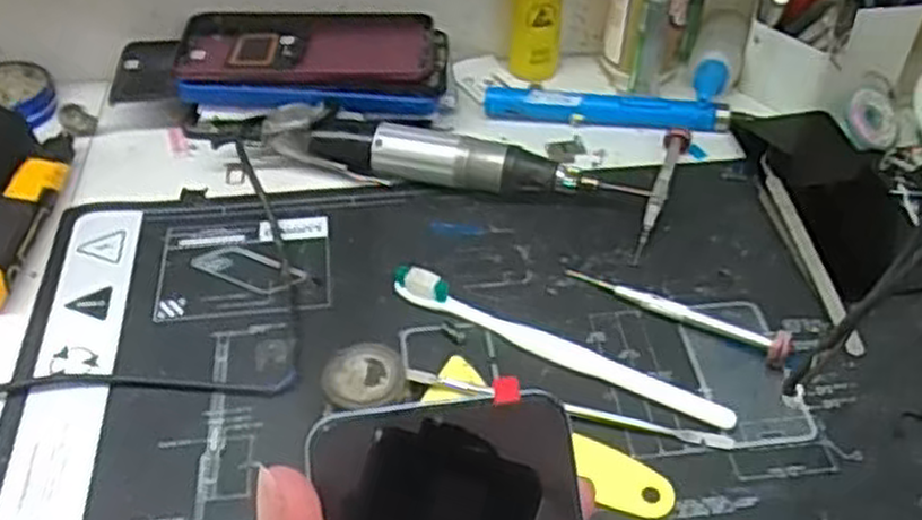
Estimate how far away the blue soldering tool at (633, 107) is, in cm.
60.4
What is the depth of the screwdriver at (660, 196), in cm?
54.7
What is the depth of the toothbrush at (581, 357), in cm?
45.6
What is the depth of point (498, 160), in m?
0.53
